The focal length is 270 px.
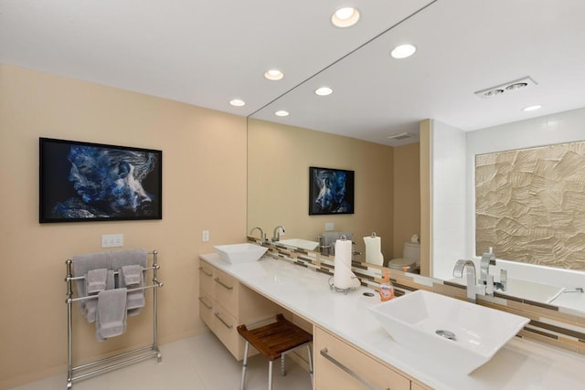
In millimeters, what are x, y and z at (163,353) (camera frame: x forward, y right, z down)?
(2471, -1163, 1430)

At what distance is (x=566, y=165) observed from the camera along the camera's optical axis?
3.50ft

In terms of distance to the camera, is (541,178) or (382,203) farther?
(382,203)

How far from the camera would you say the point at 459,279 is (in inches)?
53.6

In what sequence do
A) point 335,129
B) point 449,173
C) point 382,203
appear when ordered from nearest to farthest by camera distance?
1. point 449,173
2. point 382,203
3. point 335,129

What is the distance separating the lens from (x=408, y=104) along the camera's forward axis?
1659mm

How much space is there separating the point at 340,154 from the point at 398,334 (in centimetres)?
139

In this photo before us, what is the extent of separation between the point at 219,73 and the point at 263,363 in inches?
94.3

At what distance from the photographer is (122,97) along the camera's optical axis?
7.91 feet

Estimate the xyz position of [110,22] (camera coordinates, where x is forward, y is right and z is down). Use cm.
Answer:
(153, -101, -96)

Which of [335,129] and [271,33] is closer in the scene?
[271,33]

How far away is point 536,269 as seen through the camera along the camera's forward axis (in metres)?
1.16

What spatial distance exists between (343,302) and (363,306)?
0.37 feet

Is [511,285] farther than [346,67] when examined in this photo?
No

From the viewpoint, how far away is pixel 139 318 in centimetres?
251

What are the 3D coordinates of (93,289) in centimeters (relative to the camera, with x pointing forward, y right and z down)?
(203, -147, 70)

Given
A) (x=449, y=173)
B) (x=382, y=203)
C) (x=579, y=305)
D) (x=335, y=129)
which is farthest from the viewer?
(x=335, y=129)

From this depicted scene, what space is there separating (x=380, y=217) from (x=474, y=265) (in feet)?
1.91

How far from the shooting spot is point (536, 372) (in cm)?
93

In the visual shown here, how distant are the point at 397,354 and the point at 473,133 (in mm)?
1060

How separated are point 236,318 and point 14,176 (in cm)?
193

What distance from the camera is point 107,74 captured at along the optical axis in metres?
2.13

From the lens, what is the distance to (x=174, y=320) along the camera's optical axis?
2674mm
